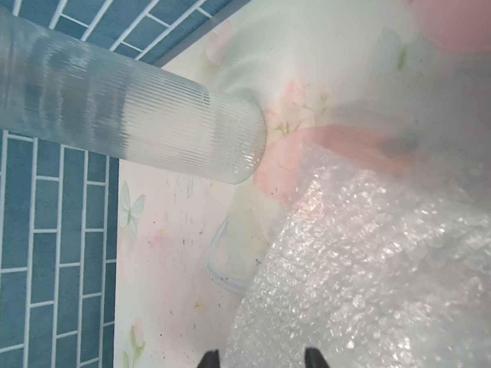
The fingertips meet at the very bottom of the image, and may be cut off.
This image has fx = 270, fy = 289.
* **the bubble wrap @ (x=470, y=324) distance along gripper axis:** 0.053 m
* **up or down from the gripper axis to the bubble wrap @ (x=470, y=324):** down
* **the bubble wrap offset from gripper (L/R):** right: 0.127 m
